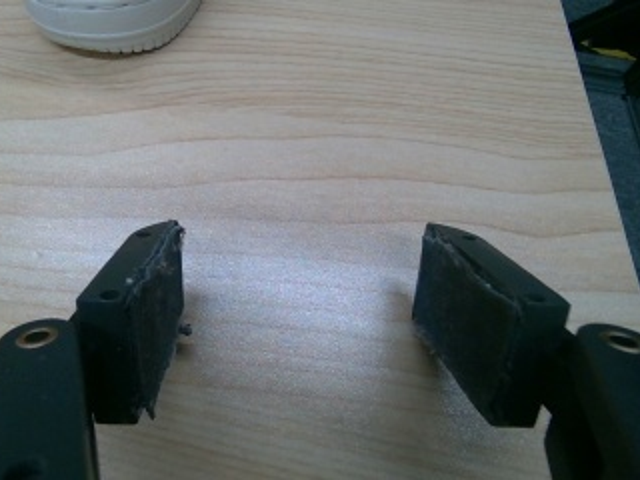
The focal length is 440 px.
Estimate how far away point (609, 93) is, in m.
0.875
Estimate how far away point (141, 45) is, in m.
0.147
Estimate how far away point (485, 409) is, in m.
0.069
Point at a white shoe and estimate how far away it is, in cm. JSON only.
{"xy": [103, 25], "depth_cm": 13.8}
